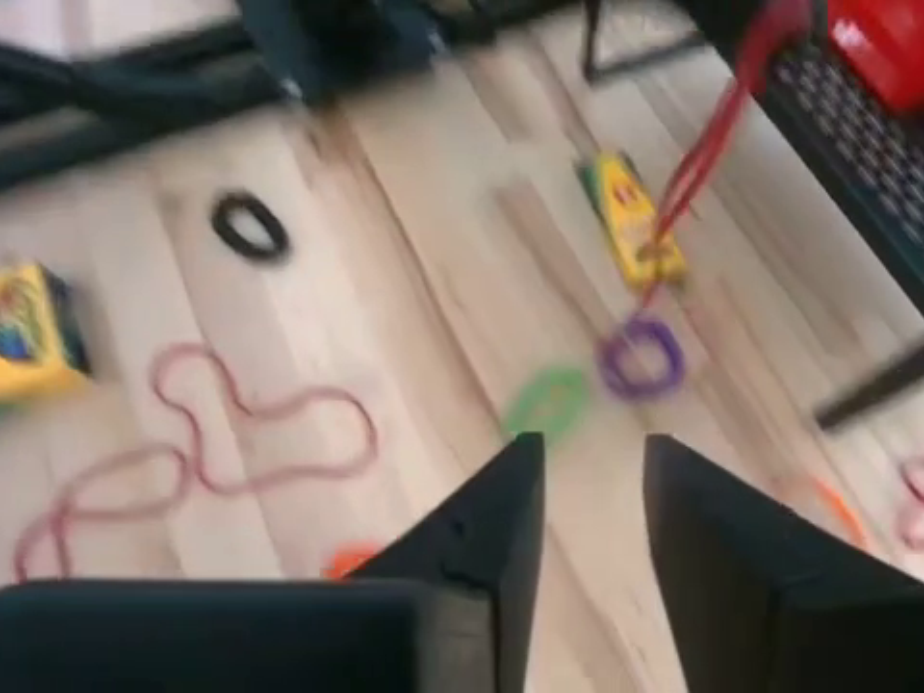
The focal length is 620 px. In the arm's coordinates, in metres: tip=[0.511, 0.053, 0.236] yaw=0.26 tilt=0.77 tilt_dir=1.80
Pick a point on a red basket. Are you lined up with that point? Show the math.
Red basket: at (917, 47)
Spot straight below the gripper: (551, 564)
Gap right in the image ≈ 0.146 m
Gap up in the image ≈ 0.193 m
Image right, in the arm's axes = (cos(yaw), sin(yaw)) = (cos(0.26), sin(0.26)) = (0.966, 0.257)
Image up, in the arm's axes = (-sin(yaw), cos(yaw)) = (-0.257, 0.966)
Move = gap right × image right + gap up × image up = 0.146 × (0.966, 0.257) + 0.193 × (-0.257, 0.966) = (0.091, 0.224) m
Target = tip + move = (0.511, 0.053) + (0.091, 0.224) = (0.602, 0.277) m
Length of the move = √(0.091² + 0.224²) = 0.242 m
Lined up (within 0.02 m)? 0.242 ≥ 0.02, so no
